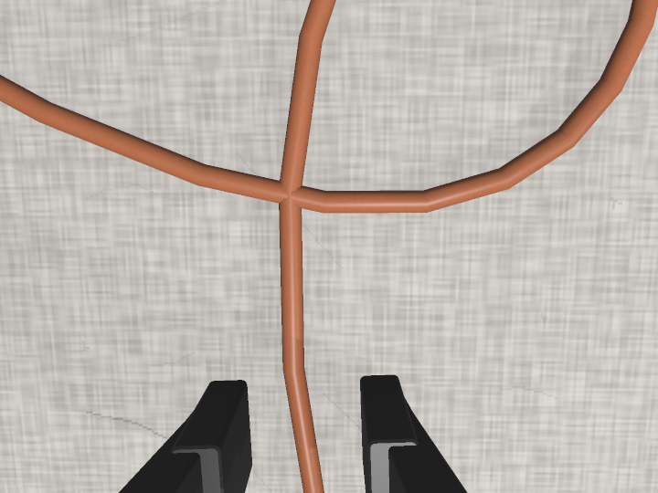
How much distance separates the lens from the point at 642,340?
0.457ft

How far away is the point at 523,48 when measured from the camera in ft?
0.422

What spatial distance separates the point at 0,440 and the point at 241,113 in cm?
11.0

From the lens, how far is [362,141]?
5.24 inches

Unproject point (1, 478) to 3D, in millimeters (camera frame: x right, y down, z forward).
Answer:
(-90, 64, 150)

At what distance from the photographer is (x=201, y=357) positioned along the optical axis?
143mm

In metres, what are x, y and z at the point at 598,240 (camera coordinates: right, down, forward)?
(0.067, -0.001, 0.136)

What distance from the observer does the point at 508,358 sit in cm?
14.1

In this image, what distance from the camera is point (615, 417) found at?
14.3 cm

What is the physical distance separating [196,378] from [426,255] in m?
0.068

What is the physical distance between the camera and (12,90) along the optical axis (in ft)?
0.421

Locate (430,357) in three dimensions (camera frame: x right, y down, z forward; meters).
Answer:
(0.026, 0.029, 0.142)

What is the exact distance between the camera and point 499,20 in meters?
0.128

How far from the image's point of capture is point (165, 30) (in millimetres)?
130
